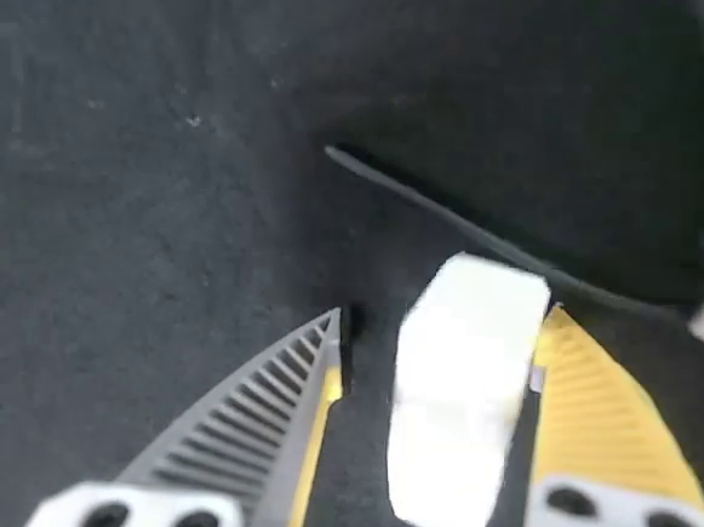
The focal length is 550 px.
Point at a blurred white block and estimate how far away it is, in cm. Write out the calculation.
Pixel: (465, 382)
Edges: (395, 380), (519, 412)
Span in pixels = √((519 − 395)² + (412 − 380)²) = 128 px
True span ≈ 2.2 cm
Depth = focal length × true span ÷ span in pixels = 550 × 2.2 ÷ 128 = 9.5 cm
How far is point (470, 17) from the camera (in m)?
0.097
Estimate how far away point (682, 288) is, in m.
0.115
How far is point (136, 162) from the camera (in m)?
0.109
